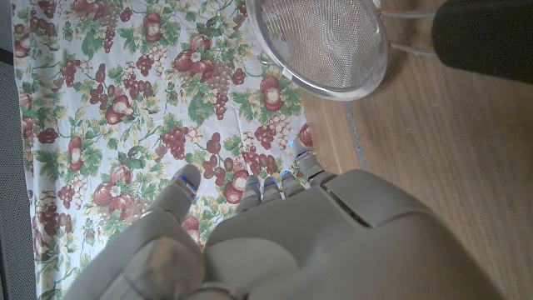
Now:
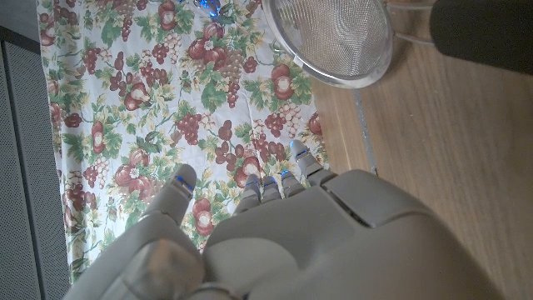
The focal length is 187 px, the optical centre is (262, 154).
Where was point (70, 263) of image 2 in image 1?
[39, 296]
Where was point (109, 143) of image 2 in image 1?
[88, 160]
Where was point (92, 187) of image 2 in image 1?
[67, 207]
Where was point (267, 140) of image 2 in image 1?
[257, 152]
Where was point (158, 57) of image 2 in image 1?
[143, 68]
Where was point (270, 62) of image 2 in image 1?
[258, 73]
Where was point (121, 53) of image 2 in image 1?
[102, 65]
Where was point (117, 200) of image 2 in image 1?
[95, 221]
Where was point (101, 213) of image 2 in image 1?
[77, 237]
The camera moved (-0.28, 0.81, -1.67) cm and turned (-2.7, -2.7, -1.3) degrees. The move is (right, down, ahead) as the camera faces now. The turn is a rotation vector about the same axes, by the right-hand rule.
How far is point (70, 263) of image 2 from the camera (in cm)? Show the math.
In image 1: (39, 296)
Lens distortion: small, but non-square pixels can throw off triangulation
Depth ~ 55.2 cm
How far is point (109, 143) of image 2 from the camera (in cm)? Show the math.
In image 1: (88, 160)
Lens distortion: small
Without the rotation = (88, 160) rotated by (2.7, 2.7, 1.3) degrees = (104, 147)
Disparity in x = 104 - 109 = -5 px, too small to triangulate
Depth ~ 58.3 cm
